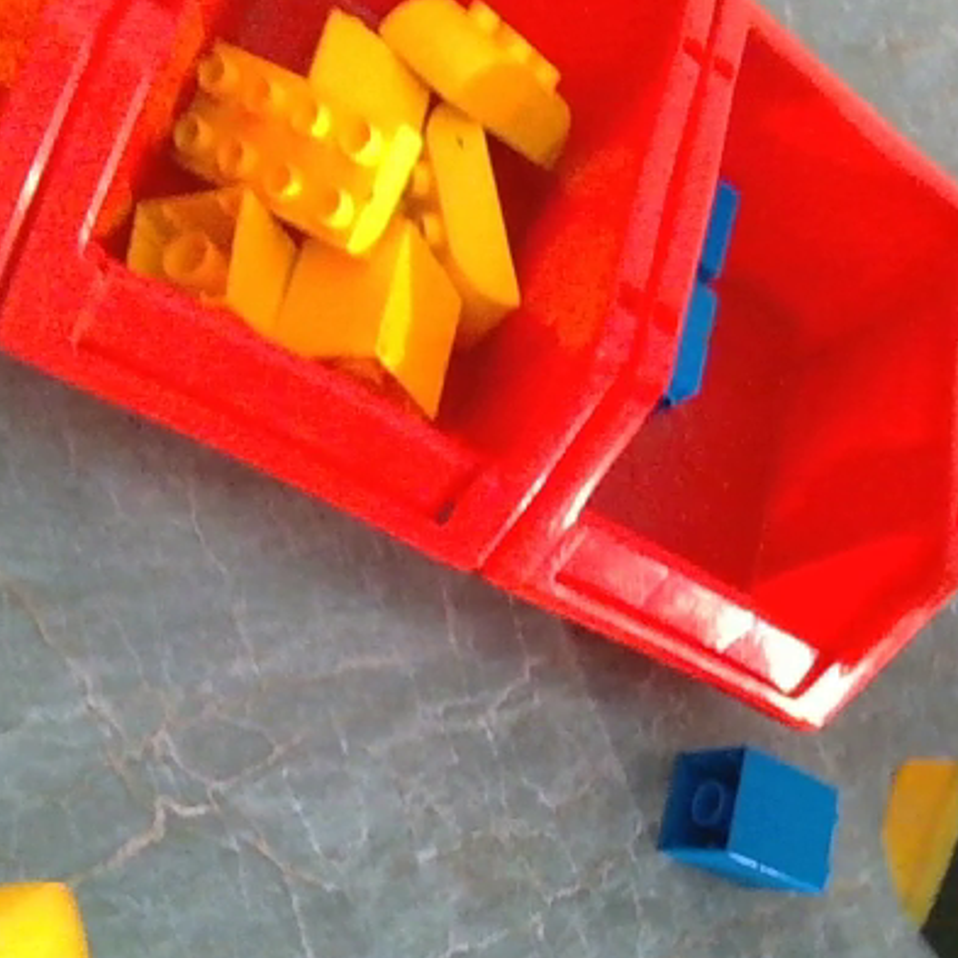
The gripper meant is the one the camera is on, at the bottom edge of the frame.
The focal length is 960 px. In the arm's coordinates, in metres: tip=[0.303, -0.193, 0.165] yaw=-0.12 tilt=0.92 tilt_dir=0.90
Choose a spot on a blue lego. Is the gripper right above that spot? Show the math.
Blue lego: pixel (749, 820)
Where the gripper would land: (176, 892)
Gap right in the image: about 0.145 m
Gap up in the image: about 0.016 m
Image right, in the arm's axes = (cos(yaw), sin(yaw)) = (cos(-0.12), sin(-0.12)) = (0.993, -0.120)
Image up, in the arm's axes = (-sin(yaw), cos(yaw)) = (0.120, 0.993)
Move = gap right * image right + gap up * image up = 0.145 * (0.993, -0.120) + 0.016 * (0.120, 0.993) = (0.146, -0.002) m
Target = tip + move = (0.303, -0.193) + (0.146, -0.002) = (0.449, -0.195) m
Length of the move = sqrt(0.146^2 + (-0.002)^2) = 0.146 m
Lined up (within 0.02 m)? 0.146 >= 0.02, so no
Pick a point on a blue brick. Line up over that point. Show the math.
Blue brick: pixel (695, 381)
Where the gripper would land: (176, 892)
Gap right in the image: about 0.130 m
Gap up in the image: about 0.145 m
Image right, in the arm's axes = (cos(yaw), sin(yaw)) = (cos(-0.12), sin(-0.12)) = (0.993, -0.120)
Image up, in the arm's axes = (-sin(yaw), cos(yaw)) = (0.120, 0.993)
Move = gap right * image right + gap up * image up = 0.130 * (0.993, -0.120) + 0.145 * (0.120, 0.993) = (0.146, 0.128) m
Target = tip + move = (0.303, -0.193) + (0.146, 0.128) = (0.449, -0.065) m
Length of the move = sqrt(0.146^2 + 0.128^2) = 0.194 m
Lined up already (within 0.02 m)? 0.194 >= 0.02, so no
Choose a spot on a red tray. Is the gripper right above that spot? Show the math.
Red tray: pixel (766, 535)
Where the gripper would land: (176, 892)
Gap right in the image: about 0.186 m
Gap up in the image: about 0.114 m
Image right, in the arm's axes = (cos(yaw), sin(yaw)) = (cos(-0.12), sin(-0.12)) = (0.993, -0.120)
Image up, in the arm's axes = (-sin(yaw), cos(yaw)) = (0.120, 0.993)
Move = gap right * image right + gap up * image up = 0.186 * (0.993, -0.120) + 0.114 * (0.120, 0.993) = (0.198, 0.091) m
Target = tip + move = (0.303, -0.193) + (0.198, 0.091) = (0.501, -0.102) m
Length of the move = sqrt(0.198^2 + 0.091^2) = 0.218 m
Lined up (within 0.02 m)? 0.218 >= 0.02, so no
